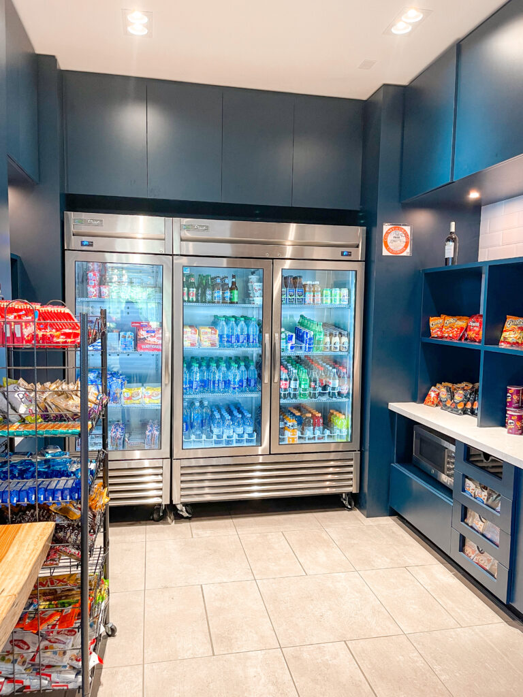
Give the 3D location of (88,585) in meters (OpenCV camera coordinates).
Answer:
(-0.59, 0.81, 1.74)

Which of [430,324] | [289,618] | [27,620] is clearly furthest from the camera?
[430,324]

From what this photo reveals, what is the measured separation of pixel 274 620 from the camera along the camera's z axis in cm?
238

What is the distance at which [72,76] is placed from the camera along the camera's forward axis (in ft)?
10.5

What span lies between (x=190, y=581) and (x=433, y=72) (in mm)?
3229

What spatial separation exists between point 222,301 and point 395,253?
4.08 feet

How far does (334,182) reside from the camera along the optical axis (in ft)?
12.0

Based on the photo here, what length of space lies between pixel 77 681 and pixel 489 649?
1.69 metres

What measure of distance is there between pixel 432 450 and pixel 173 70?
114 inches

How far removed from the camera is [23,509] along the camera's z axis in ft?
5.52

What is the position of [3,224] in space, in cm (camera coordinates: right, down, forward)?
(-106, -51, 209)

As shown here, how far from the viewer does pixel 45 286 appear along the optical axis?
10.3 ft

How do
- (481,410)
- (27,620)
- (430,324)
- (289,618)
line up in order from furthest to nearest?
1. (430,324)
2. (481,410)
3. (289,618)
4. (27,620)

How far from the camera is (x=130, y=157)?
3.33m

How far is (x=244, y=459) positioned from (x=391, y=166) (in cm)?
223

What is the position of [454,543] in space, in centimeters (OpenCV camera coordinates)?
(107, 109, 282)

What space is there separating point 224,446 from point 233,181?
1.83m

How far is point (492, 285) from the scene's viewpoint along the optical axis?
2.86 m

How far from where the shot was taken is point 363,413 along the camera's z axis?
11.9 ft

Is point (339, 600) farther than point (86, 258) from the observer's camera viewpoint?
No

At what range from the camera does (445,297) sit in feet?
11.7

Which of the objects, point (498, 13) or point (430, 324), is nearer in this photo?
point (498, 13)

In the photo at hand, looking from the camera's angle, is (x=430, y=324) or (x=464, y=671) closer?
(x=464, y=671)
